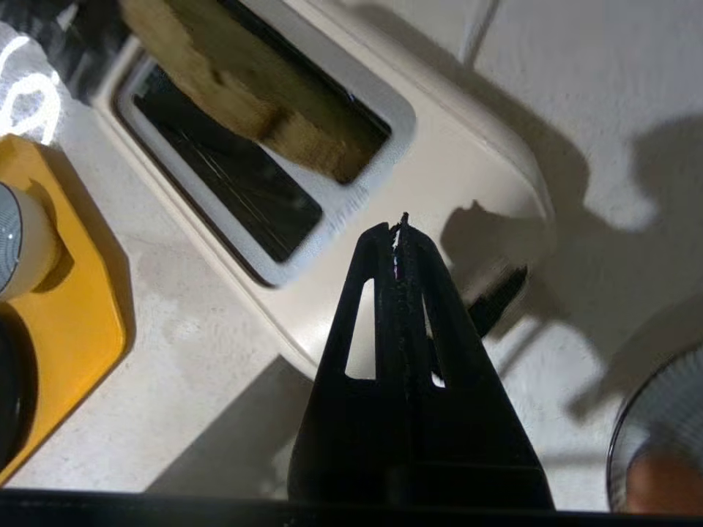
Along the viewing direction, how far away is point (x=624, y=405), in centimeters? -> About 28.1cm
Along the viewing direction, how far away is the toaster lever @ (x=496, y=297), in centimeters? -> About 17.7cm
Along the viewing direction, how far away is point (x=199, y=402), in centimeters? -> About 39.7cm
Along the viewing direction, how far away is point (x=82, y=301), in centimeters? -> About 46.0cm
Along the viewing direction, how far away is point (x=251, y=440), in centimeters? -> About 37.7cm
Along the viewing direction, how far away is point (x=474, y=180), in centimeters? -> About 16.5cm
